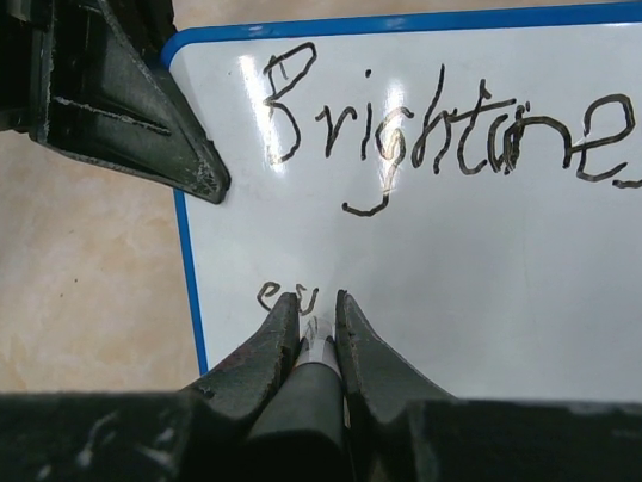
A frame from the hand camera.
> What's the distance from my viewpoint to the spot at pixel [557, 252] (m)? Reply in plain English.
From the viewpoint of this photo, the spot at pixel [557, 252] is 0.165 metres away.
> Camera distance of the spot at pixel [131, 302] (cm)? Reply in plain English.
From the lens, the spot at pixel [131, 302] is about 34.5 centimetres away.
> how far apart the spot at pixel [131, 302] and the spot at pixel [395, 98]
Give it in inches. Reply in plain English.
The actual distance between the spot at pixel [131, 302] and the spot at pixel [395, 98] is close to 10.2 inches.
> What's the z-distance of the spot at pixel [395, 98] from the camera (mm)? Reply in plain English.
The range from the camera to the spot at pixel [395, 98] is 170 millimetres.
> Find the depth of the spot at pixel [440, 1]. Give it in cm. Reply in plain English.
The distance between the lens and the spot at pixel [440, 1] is 34.9 centimetres.
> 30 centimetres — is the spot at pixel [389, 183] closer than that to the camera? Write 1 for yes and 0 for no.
1
